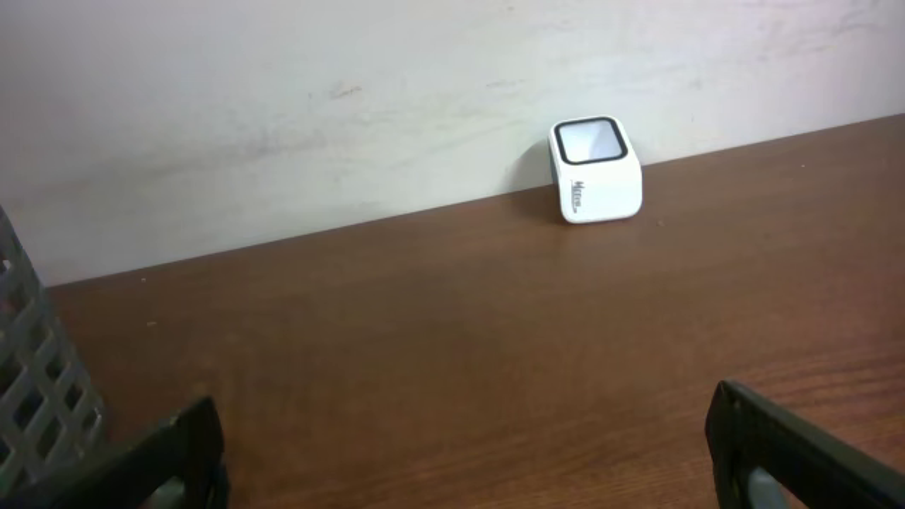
I'd like to know the width of the scanner.
(A) 21 centimeters
(B) 46 centimeters
(C) 100 centimeters
(D) 9 centimeters

D

